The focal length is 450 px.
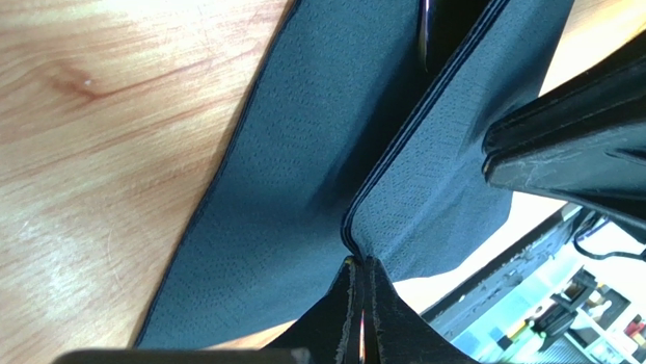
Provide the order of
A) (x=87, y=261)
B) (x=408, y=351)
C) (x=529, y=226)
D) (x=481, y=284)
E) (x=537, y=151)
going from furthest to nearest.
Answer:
(x=481, y=284) > (x=529, y=226) > (x=537, y=151) > (x=87, y=261) > (x=408, y=351)

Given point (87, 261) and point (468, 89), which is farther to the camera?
point (468, 89)

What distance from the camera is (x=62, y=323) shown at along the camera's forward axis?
0.364ft

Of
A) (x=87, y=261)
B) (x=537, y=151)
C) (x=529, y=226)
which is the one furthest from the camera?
(x=529, y=226)

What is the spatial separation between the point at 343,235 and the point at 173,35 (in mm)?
80

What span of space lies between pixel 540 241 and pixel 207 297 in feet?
1.336

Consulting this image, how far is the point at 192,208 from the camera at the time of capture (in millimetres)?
112

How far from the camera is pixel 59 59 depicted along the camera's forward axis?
74 millimetres

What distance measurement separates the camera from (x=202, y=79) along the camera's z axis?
0.091 m

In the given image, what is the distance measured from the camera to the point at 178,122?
9.4 cm

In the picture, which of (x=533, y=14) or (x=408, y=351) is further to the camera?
(x=533, y=14)

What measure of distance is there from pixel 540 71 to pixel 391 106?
0.217 ft

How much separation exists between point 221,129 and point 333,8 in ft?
0.116

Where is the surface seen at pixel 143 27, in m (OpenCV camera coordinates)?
(-0.029, -0.025, 0.078)

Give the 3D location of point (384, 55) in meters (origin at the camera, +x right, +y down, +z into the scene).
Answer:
(0.016, -0.032, 0.114)

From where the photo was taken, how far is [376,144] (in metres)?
0.136

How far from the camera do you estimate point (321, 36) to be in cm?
10.0

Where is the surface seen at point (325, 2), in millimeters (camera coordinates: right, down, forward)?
(1, -37, 95)

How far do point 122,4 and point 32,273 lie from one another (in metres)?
0.058

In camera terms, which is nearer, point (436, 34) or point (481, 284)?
point (436, 34)

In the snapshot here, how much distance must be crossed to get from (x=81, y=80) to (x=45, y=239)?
3.5cm

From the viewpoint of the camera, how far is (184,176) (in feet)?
0.342

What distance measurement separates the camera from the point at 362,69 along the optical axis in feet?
0.368
